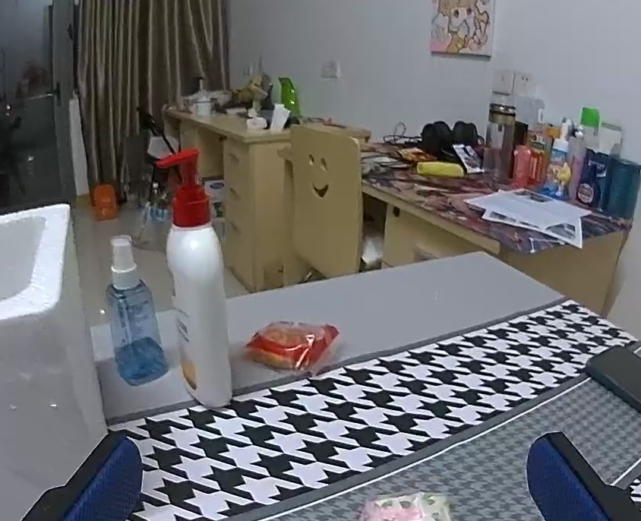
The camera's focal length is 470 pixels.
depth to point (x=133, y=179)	3.19 m
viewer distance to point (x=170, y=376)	0.40 m
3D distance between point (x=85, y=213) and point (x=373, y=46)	2.51 m
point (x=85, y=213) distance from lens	3.27 m
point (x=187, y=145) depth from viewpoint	2.76 m
